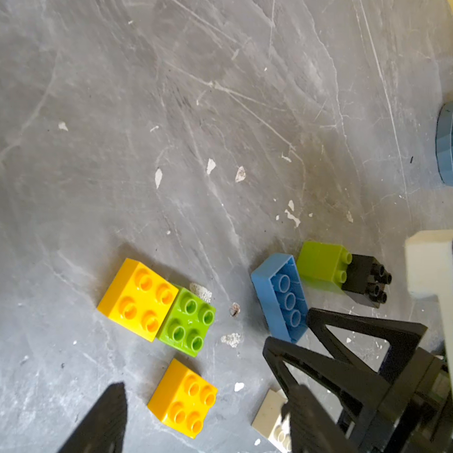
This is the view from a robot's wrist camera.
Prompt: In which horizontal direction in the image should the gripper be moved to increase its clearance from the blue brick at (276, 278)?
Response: left

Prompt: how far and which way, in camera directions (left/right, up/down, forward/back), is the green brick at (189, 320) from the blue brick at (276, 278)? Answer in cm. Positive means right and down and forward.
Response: -6.5, 1.7, -4.4

